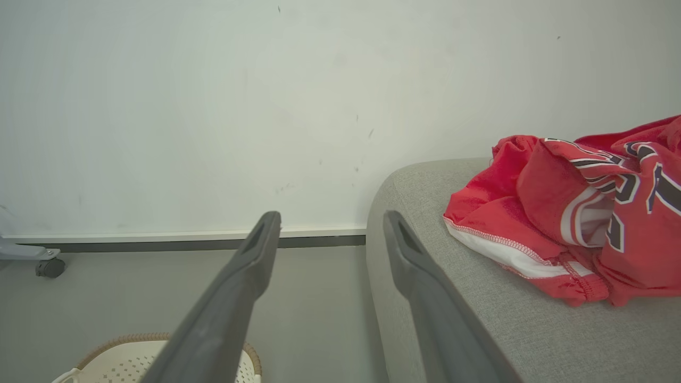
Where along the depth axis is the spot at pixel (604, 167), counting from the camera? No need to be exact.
From the lens, the spot at pixel (604, 167) is about 18 cm away.
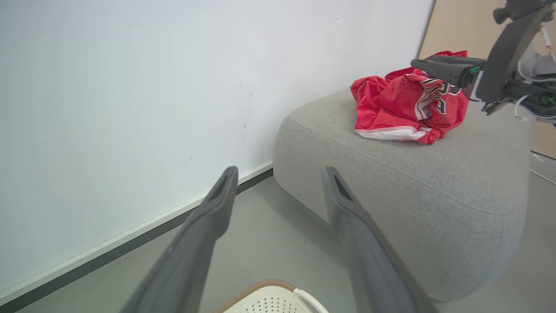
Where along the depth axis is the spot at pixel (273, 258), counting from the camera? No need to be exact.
From the lens, the spot at pixel (273, 258) is about 58 cm away.
